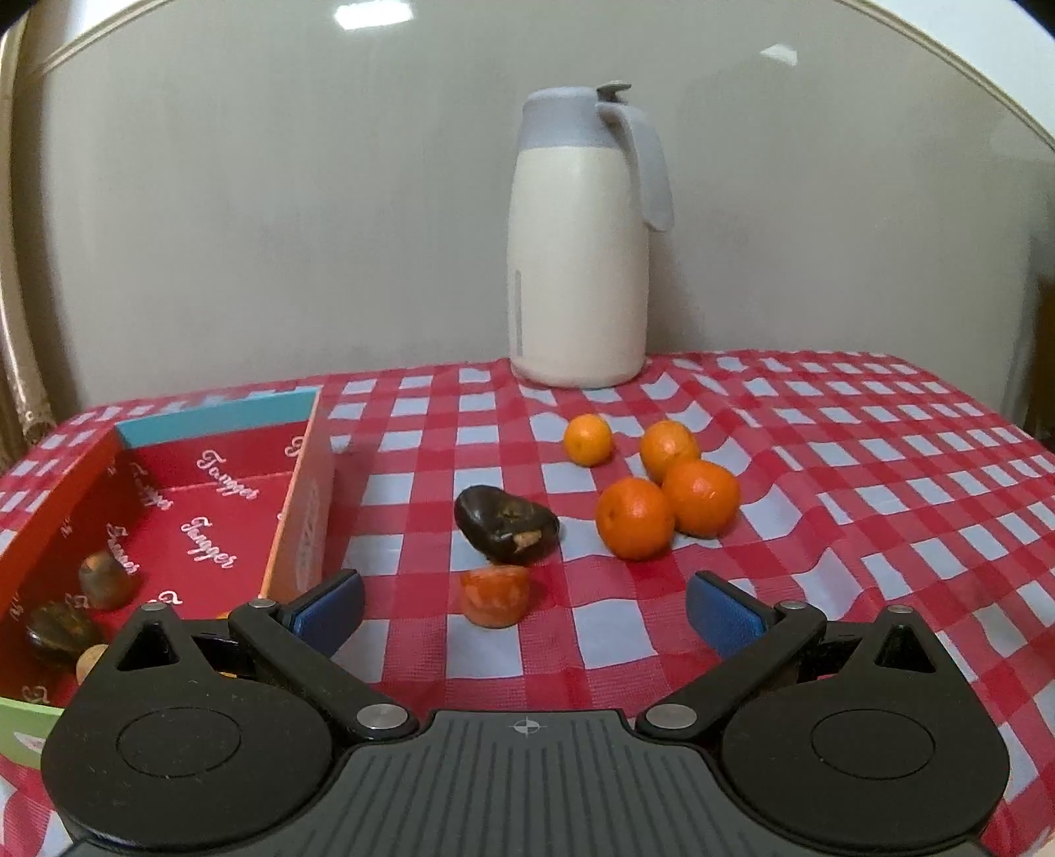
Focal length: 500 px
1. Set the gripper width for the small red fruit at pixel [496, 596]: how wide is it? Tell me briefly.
The small red fruit at pixel [496, 596] measures 3.0 centimeters across.
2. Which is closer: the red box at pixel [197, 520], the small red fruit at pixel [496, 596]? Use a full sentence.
Of the red box at pixel [197, 520] and the small red fruit at pixel [496, 596], the one in front from the camera's view is the small red fruit.
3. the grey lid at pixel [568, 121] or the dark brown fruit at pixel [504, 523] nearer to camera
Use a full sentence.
Of the dark brown fruit at pixel [504, 523] and the grey lid at pixel [568, 121], the one nearer the lens is the dark brown fruit.
